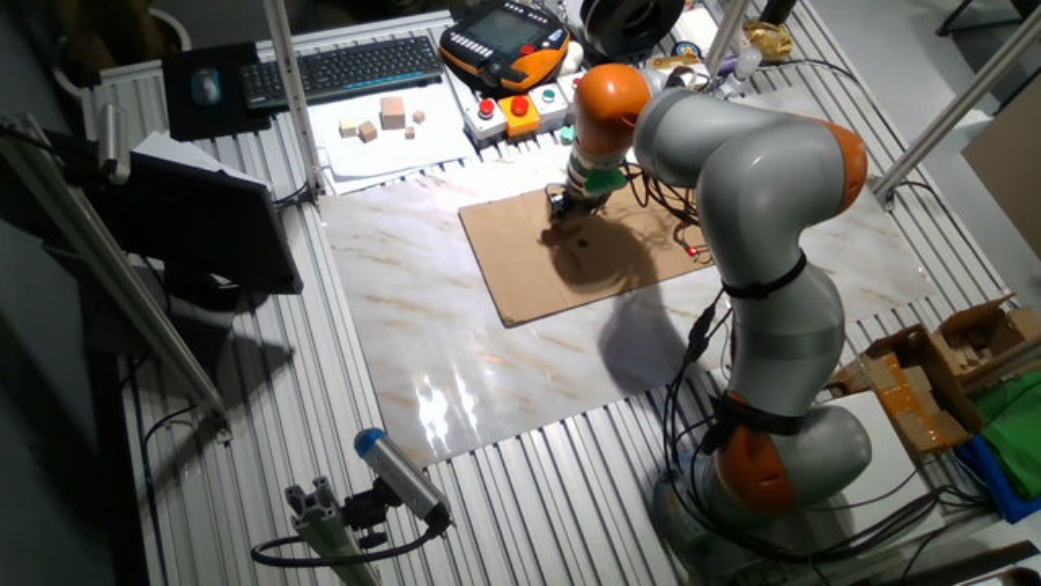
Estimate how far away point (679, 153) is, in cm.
100.4
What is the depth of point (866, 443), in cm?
100.8
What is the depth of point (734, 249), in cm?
87.6
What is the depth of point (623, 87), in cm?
115.1
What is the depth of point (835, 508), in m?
0.985
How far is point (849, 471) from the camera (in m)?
0.973
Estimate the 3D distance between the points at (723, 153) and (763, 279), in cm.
15.7
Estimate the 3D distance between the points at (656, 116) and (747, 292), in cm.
29.1
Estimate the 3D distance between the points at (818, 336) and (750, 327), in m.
0.081
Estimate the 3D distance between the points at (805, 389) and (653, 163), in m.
0.371
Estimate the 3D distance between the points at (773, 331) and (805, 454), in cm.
17.1
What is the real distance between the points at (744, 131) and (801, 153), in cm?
13.4
